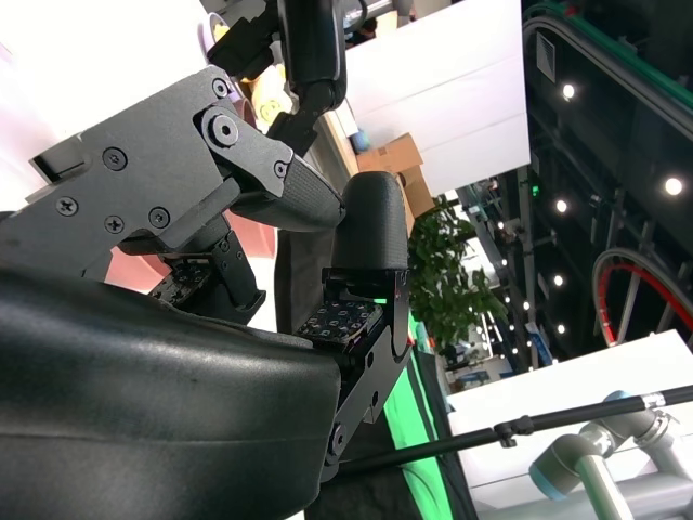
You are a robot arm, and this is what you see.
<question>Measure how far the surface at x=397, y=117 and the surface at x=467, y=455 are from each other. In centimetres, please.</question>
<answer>Looks like 176.7 cm.</answer>
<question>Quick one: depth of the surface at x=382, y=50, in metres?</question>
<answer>2.186 m from the camera.</answer>
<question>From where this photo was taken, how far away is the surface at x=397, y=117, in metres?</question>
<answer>Around 2.416 m.</answer>
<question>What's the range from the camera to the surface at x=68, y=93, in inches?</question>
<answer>14.0 in.</answer>
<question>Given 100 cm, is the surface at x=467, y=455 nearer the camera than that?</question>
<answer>no</answer>
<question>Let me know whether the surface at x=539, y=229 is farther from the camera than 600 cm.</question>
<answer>no</answer>
